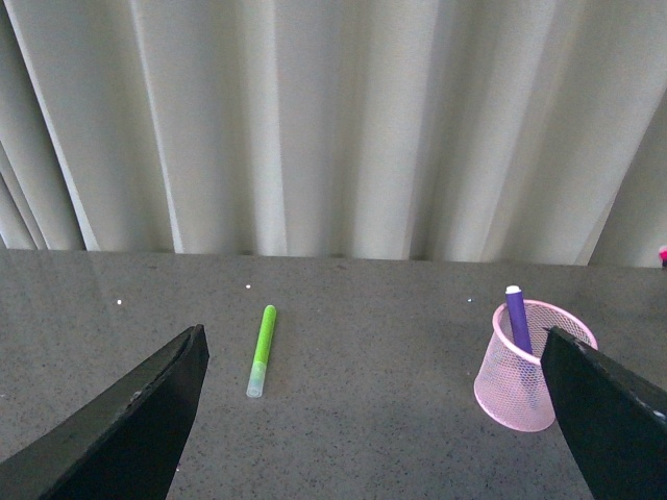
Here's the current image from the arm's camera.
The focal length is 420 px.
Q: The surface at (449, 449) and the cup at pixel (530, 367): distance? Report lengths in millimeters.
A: 106mm.
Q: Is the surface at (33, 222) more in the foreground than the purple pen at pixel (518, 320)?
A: No.
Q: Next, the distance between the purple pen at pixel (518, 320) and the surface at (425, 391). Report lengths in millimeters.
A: 121mm.
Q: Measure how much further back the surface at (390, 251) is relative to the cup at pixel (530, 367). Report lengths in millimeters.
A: 303mm.
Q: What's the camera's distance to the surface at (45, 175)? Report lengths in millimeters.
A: 566mm.
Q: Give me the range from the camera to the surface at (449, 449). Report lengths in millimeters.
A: 379mm.
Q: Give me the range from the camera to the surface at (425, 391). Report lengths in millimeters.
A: 436mm.
